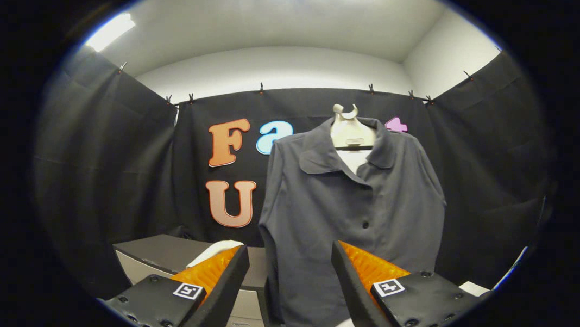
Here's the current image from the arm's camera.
Query: Distance from camera to the short-sleeved collared button shirt @ column 351, row 215: does it exceed 20 centimeters? (yes/no)
Result: Yes.
Query: depth of the low boxy cabinet @ column 156, row 253
Round it.
Result: Approximately 38 centimeters.
Query: How far off is the headless torso form @ column 350, row 128 from whoever took this picture? Round it.
Result: The camera is 44 centimeters from the headless torso form @ column 350, row 128.
